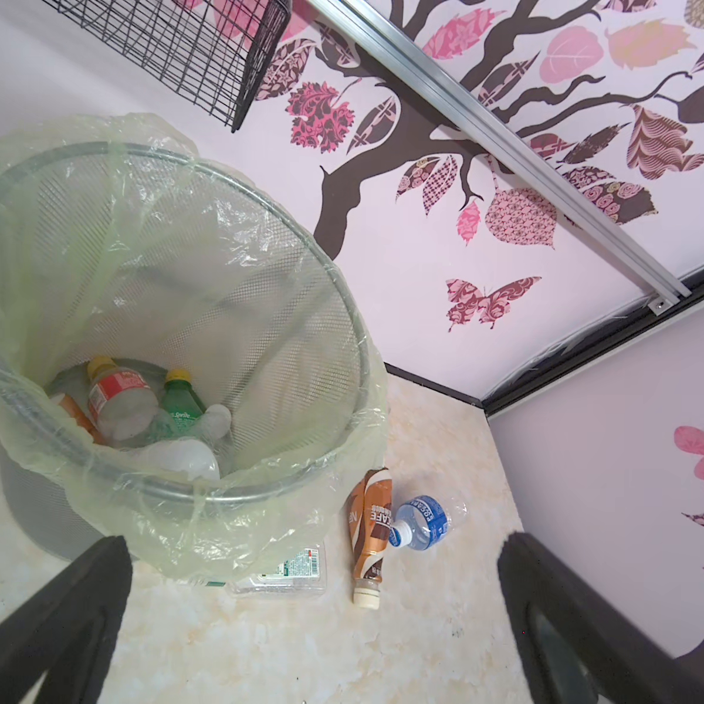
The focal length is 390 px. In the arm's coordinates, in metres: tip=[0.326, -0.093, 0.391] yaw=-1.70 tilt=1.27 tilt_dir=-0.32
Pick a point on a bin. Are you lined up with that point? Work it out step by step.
Bin: at (169, 159)
Spot straight below the gripper: (69, 681)
Gap right in the image ~ -0.074 m, ignoring height (the point only appears right of the landing spot because of the viewpoint)
Gap up in the image ~ 0.281 m
Image right, in the arm's axes = (cos(yaw), sin(yaw)) = (cos(-1.70), sin(-1.70)) = (-0.129, -0.992)
Image up, in the arm's axes = (-sin(yaw), cos(yaw)) = (0.992, -0.129)
Move = gap right * image right + gap up * image up = -0.074 * (-0.129, -0.992) + 0.281 * (0.992, -0.129) = (0.288, 0.037) m
Goal = tip + move = (0.326, -0.093) + (0.288, 0.037) = (0.614, -0.056) m
Length of the move = sqrt(0.288**2 + 0.037**2) = 0.290 m
Lined up (within 0.02 m)? 0.290 >= 0.02, so no
